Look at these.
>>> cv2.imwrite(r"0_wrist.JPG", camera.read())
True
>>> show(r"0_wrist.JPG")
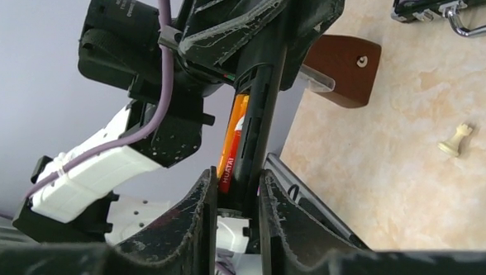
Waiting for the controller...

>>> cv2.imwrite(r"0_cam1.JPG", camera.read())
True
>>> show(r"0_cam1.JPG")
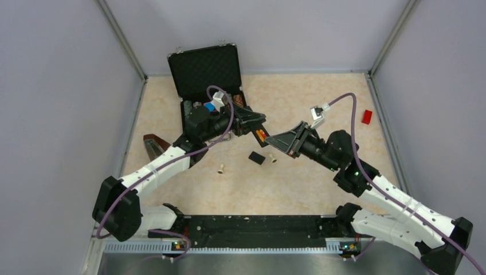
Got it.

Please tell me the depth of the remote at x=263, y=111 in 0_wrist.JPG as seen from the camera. Depth: 14.3 cm.
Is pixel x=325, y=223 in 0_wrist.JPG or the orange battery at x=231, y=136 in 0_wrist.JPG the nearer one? Going with the orange battery at x=231, y=136 in 0_wrist.JPG.
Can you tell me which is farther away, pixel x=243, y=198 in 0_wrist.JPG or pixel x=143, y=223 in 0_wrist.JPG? Farther: pixel x=143, y=223 in 0_wrist.JPG
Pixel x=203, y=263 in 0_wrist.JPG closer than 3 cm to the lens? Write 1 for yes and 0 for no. 0
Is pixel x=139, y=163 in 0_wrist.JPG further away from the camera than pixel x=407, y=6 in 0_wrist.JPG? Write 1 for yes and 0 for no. 0
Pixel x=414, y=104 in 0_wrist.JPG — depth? That's 48.2 cm.
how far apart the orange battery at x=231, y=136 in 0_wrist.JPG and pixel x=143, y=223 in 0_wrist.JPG Straight line: 38.3 cm.
